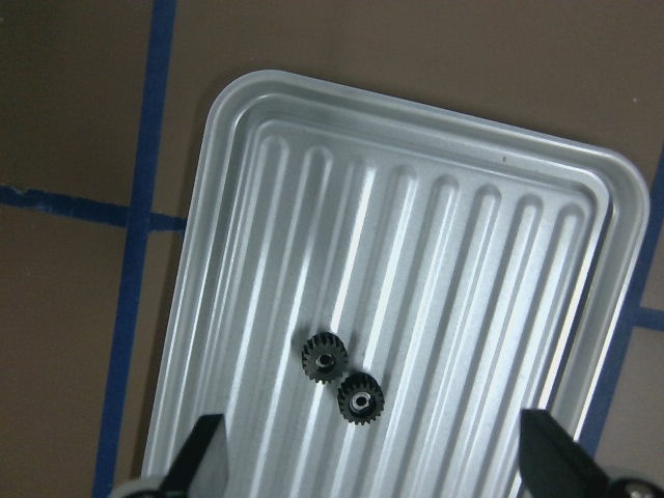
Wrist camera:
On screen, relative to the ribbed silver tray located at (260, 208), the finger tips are lower.
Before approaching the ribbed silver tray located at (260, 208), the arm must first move 4.6 cm left and 6.9 cm up.
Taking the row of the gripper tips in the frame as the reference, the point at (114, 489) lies below it.
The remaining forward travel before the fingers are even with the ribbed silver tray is 7.1 cm.
